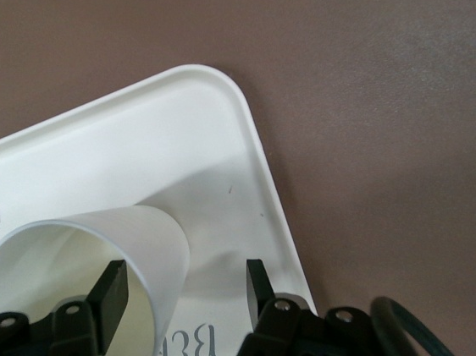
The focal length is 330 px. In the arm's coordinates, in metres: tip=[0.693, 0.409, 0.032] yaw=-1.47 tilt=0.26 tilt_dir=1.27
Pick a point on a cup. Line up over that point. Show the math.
Cup: at (49, 260)
Spot straight below the gripper: (185, 273)
Gap right in the picture ≈ -0.063 m
Gap up in the picture ≈ 0.008 m
Picture right, in the arm's axes = (cos(yaw), sin(yaw)) = (cos(-1.47), sin(-1.47)) = (0.101, -0.995)
Picture up, in the arm's axes = (-sin(yaw), cos(yaw)) = (0.995, 0.101)
Move = gap right × picture right + gap up × picture up = -0.063 × (0.101, -0.995) + 0.008 × (0.995, 0.101) = (0.002, 0.063) m
Target = tip + move = (0.693, 0.409) + (0.002, 0.063) = (0.695, 0.472) m
Length of the move = √(0.002² + 0.063²) = 0.063 m
Lined up already (within 0.02 m)? 0.063 ≥ 0.02, so no
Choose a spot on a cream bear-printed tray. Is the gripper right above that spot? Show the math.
Cream bear-printed tray: at (169, 144)
Spot straight below the gripper: (185, 273)
Gap right in the picture ≈ -0.017 m
Gap up in the picture ≈ 0.066 m
Picture right, in the arm's axes = (cos(yaw), sin(yaw)) = (cos(-1.47), sin(-1.47)) = (0.101, -0.995)
Picture up, in the arm's axes = (-sin(yaw), cos(yaw)) = (0.995, 0.101)
Move = gap right × picture right + gap up × picture up = -0.017 × (0.101, -0.995) + 0.066 × (0.995, 0.101) = (0.064, 0.024) m
Target = tip + move = (0.693, 0.409) + (0.064, 0.024) = (0.757, 0.433) m
Length of the move = √(0.064² + 0.024²) = 0.068 m
Lined up (within 0.02 m)? 0.068 ≥ 0.02, so no
